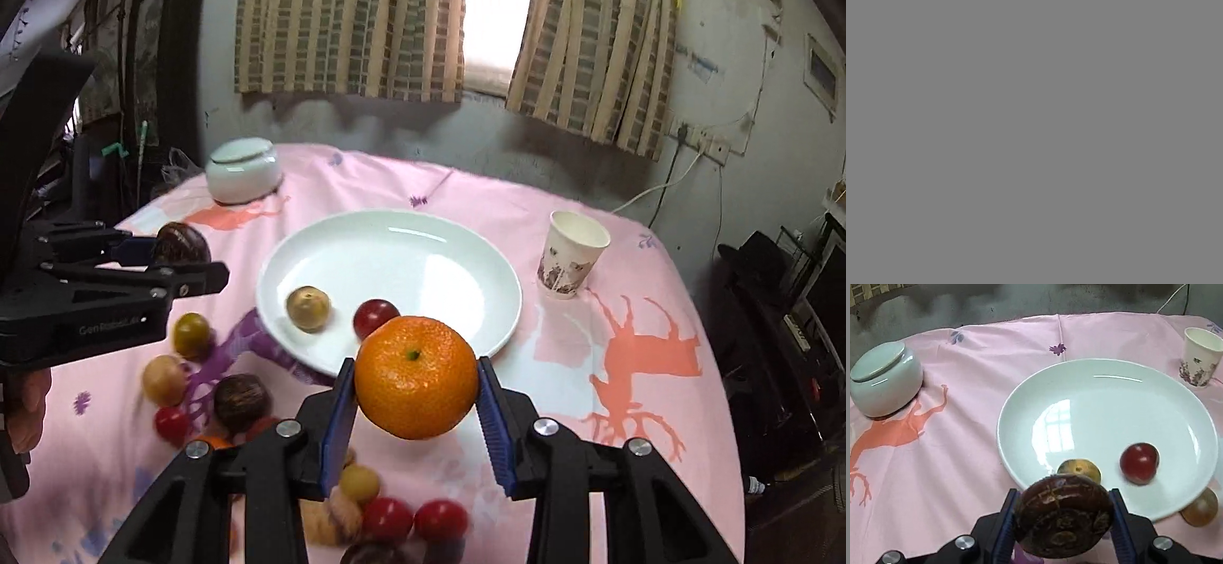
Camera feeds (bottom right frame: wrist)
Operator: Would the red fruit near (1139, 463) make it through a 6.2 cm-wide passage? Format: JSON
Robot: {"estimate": true}
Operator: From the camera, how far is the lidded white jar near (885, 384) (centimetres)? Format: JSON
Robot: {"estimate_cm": 30.7}
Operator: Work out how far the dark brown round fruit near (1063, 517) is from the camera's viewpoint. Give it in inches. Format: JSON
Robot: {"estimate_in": 3.6}
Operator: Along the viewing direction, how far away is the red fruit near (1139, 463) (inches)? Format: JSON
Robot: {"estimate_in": 9.1}
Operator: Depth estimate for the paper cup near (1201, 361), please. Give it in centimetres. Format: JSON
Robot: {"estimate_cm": 32.2}
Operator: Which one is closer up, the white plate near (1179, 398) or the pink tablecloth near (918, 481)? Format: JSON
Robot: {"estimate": "pink tablecloth"}
